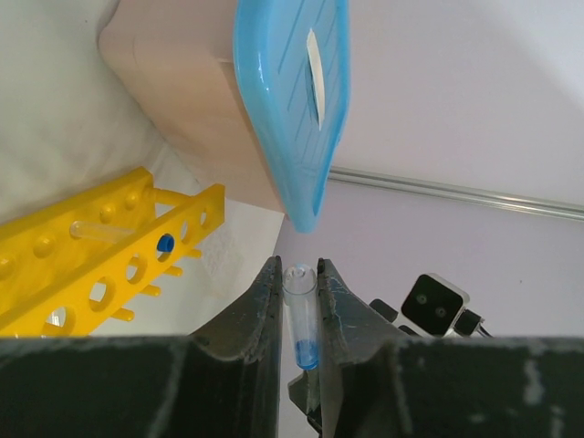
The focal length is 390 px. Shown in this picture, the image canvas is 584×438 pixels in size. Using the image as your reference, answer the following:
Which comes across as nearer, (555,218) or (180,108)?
(180,108)

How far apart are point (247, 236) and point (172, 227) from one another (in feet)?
1.410

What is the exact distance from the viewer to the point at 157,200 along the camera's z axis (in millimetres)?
388

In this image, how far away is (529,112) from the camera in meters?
0.671

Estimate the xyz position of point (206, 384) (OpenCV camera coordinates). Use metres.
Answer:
(-0.009, 0.018, 0.043)

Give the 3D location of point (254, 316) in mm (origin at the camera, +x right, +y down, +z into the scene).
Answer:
(-9, 22, 90)

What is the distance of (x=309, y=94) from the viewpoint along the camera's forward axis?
0.392 m

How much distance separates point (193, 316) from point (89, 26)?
39.2cm

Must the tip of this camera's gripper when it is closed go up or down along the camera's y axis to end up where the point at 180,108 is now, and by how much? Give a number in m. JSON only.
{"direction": "up", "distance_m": 0.113}

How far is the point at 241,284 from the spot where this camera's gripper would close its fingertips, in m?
0.606

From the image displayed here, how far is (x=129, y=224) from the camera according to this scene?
0.367 m

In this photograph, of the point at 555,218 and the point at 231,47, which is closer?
the point at 231,47

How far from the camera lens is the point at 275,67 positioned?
0.267 meters

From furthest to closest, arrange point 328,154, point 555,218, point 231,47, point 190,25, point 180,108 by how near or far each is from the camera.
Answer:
point 555,218
point 328,154
point 180,108
point 190,25
point 231,47

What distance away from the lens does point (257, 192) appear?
447mm

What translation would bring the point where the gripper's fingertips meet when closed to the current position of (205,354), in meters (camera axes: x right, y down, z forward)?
(-0.012, -0.004, -0.108)

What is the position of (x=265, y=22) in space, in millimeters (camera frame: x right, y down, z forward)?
(-16, -119, 237)

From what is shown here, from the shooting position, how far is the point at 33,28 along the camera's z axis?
26.0 centimetres

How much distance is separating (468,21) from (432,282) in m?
0.430

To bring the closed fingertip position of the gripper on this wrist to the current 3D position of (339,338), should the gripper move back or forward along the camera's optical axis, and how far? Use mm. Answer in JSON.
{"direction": "back", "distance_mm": 75}

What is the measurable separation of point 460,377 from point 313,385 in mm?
210

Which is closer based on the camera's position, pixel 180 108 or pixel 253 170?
pixel 180 108

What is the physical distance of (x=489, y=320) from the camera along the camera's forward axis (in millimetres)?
831

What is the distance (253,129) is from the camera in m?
0.327

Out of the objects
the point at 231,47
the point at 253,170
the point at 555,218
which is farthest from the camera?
the point at 555,218

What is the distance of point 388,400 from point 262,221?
755 millimetres

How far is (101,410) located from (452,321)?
31.8 centimetres
